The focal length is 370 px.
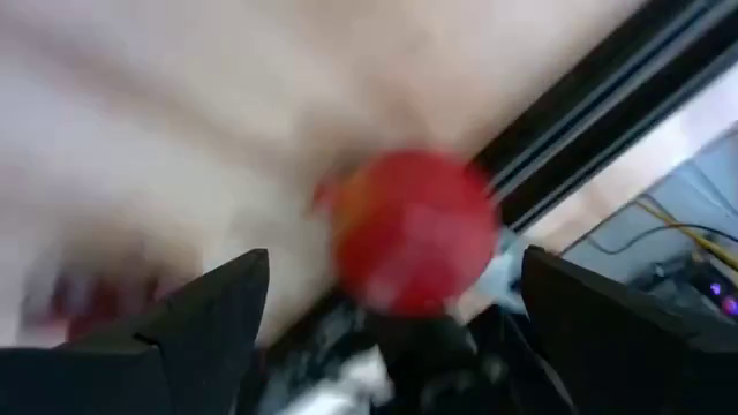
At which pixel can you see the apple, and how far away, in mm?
(415, 232), 152 mm

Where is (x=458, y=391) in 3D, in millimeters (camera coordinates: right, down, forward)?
(46, 93, 186)

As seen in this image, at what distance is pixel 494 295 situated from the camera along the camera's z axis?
0.263 m

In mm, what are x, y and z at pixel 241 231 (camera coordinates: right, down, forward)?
(-68, 14, 206)

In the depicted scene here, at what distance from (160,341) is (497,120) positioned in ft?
0.650

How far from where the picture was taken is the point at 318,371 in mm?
284

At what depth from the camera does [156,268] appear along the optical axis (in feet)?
0.670

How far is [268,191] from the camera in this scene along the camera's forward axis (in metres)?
0.195

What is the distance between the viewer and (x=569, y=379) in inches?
3.32

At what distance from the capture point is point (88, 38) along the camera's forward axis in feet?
0.424

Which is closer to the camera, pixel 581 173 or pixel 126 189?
pixel 126 189

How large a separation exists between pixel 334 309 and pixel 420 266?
0.422 ft

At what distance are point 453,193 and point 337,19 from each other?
8.5 cm

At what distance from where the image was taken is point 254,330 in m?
0.096

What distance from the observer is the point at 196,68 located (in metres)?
0.146

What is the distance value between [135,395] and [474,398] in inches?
6.31

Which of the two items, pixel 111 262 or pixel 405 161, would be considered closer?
pixel 405 161

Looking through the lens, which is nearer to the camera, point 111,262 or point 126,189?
point 126,189
